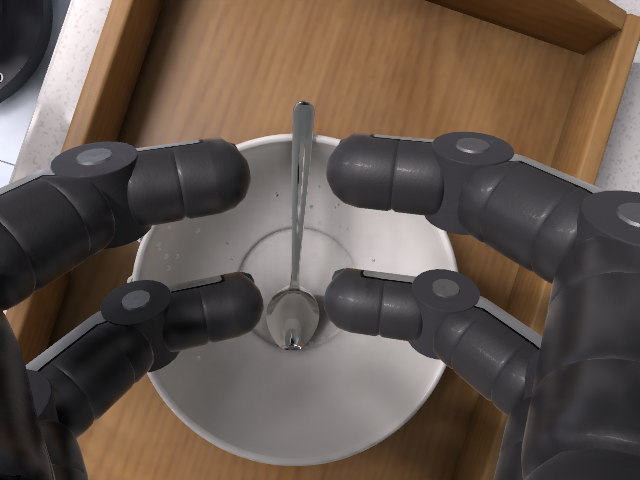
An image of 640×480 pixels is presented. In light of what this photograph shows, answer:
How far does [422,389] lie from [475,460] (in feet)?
0.258

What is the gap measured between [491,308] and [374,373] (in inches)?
6.24

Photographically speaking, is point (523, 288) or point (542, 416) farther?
point (523, 288)

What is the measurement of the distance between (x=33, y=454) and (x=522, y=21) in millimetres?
317

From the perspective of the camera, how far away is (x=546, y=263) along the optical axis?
8.5cm

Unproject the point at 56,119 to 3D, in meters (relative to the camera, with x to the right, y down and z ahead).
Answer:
(-0.157, -0.072, 0.301)

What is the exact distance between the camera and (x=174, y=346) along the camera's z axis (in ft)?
0.395

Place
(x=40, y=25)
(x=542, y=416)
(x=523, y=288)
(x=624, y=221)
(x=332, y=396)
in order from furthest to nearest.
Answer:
(x=40, y=25), (x=523, y=288), (x=332, y=396), (x=624, y=221), (x=542, y=416)

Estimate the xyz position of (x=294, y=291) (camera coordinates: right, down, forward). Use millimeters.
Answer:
(-14, 27, 270)

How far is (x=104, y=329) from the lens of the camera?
4.35 inches

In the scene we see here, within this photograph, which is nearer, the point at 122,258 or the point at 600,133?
the point at 600,133

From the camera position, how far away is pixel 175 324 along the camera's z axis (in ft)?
0.387

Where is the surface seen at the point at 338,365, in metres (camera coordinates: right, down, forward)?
(0.010, 0.069, 0.277)

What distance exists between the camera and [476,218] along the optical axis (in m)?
0.095

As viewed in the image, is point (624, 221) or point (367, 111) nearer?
point (624, 221)

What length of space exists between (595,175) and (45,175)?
26.4 cm

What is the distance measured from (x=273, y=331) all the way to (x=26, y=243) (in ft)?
0.676

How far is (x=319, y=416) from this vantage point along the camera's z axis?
0.840 feet

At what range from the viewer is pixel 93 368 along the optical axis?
0.342ft

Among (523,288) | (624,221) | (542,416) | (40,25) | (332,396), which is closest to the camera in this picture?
(542,416)

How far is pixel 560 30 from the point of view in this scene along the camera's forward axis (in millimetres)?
287

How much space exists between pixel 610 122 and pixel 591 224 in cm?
23.0

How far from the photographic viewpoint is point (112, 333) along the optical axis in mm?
110
